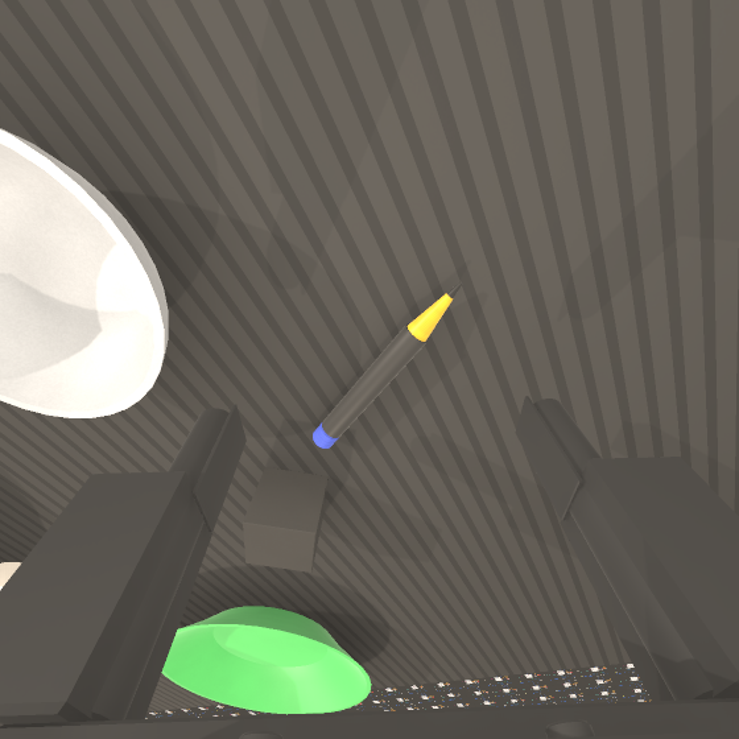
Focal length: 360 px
The z-distance from the camera to the plate at (265,663) is 29 centimeters.
From the lens, the pen at (382,372) is about 13 centimeters away.
The estimated depth of the bowl at (71,293) from the camera is 13 centimeters.
Of pixel (579,0) and pixel (351,358), nearest the camera position is pixel (579,0).
